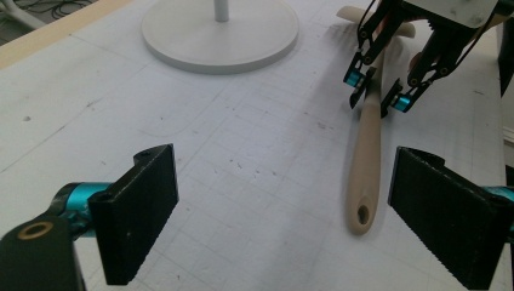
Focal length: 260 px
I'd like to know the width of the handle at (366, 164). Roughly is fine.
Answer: 2 cm
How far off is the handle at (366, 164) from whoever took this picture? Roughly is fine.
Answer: Roughly 21 cm.
